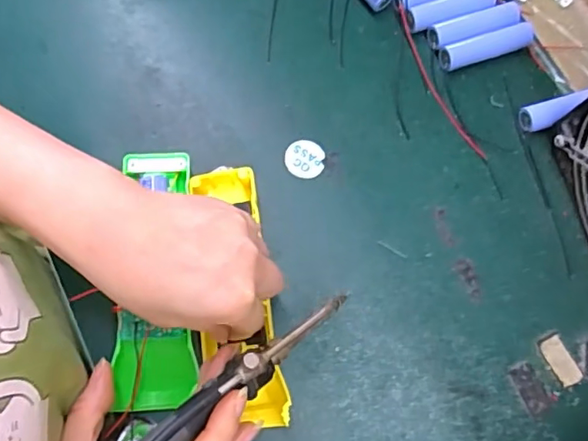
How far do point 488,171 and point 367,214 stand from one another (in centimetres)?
9.0

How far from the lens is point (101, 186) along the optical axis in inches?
9.96

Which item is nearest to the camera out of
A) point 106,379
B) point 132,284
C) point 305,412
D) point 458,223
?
point 132,284

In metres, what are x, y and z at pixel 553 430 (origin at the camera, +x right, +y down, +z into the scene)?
(0.157, 0.127, 0.342)

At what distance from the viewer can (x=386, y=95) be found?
1.277ft

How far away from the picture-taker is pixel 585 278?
1.211ft

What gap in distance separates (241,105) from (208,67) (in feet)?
0.12

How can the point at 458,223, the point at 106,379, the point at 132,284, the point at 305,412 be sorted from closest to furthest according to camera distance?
the point at 132,284 → the point at 106,379 → the point at 305,412 → the point at 458,223

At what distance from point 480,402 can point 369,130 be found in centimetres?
19.0

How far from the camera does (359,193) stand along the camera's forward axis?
1.224 feet

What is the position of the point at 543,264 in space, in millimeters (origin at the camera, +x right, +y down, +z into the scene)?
(164, 29, 368)

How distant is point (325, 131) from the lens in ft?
1.25

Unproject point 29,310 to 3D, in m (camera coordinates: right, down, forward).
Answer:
(-0.120, 0.041, 0.246)

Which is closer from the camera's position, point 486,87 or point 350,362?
point 350,362

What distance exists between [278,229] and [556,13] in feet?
0.87

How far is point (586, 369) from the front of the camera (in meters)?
0.35

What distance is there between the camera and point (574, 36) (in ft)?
1.34

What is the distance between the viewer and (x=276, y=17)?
405 millimetres

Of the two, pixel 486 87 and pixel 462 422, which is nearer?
pixel 462 422

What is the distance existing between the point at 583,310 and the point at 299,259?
186mm

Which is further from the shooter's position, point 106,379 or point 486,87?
point 486,87

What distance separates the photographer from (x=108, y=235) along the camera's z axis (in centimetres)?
24.2

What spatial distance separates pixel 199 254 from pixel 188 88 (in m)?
0.17
